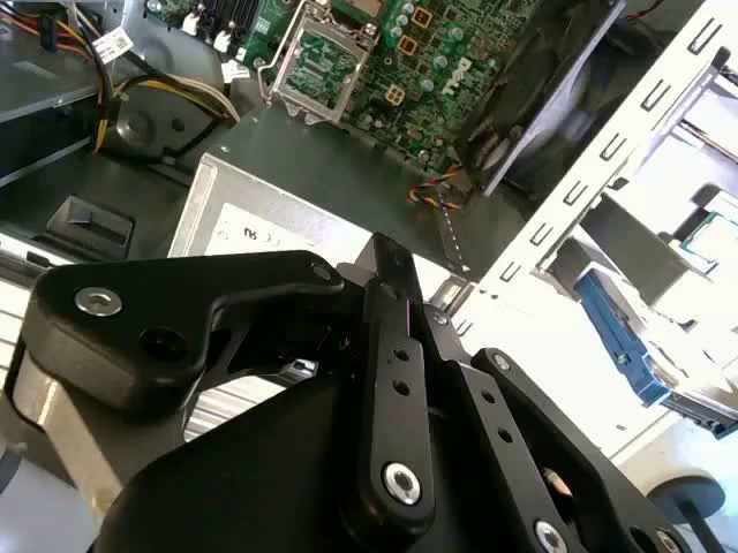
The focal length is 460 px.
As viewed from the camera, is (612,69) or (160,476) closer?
(160,476)

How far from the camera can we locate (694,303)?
25.3cm

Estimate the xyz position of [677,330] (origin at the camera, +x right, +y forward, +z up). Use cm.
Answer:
(24.7, 36.0, -4.3)

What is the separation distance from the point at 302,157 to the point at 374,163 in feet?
0.240

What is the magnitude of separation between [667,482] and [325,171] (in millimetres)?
2265

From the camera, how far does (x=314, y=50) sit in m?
0.305

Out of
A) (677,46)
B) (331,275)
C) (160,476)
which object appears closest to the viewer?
(160,476)

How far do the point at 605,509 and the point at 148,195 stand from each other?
0.343 meters

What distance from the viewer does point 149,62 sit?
31.9cm

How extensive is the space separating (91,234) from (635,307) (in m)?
0.374

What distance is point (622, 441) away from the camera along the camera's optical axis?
0.528 meters

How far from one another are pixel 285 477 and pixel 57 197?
0.295m

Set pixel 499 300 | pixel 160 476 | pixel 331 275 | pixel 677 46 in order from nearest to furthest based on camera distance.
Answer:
1. pixel 160 476
2. pixel 331 275
3. pixel 677 46
4. pixel 499 300

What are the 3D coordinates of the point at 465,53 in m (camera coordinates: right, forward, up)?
(0.066, 0.306, 0.150)

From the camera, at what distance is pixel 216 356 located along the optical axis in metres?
0.090

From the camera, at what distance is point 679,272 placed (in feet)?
0.813

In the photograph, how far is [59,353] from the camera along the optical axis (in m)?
0.065

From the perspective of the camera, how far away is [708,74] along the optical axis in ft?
0.828

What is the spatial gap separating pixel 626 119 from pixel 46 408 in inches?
7.85

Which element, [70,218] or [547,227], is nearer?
[547,227]

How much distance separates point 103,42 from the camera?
0.283 metres

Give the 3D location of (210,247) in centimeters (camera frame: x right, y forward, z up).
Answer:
(-7.8, 22.4, 1.4)

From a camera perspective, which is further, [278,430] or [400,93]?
[400,93]
